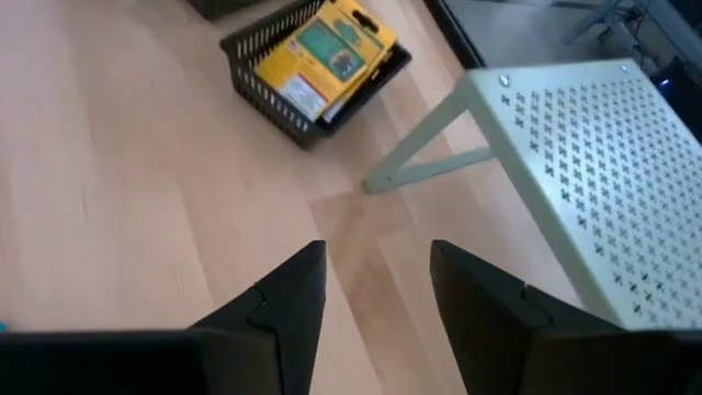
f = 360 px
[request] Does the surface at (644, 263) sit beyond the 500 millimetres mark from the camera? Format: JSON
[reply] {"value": false}
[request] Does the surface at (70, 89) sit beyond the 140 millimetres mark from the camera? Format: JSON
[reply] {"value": true}
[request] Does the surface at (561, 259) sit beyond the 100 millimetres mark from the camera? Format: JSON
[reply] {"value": true}
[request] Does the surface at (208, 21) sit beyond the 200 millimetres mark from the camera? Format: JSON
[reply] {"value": true}
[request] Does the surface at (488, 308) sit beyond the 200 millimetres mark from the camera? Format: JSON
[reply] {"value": false}
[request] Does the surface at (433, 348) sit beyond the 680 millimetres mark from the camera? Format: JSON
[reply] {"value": false}
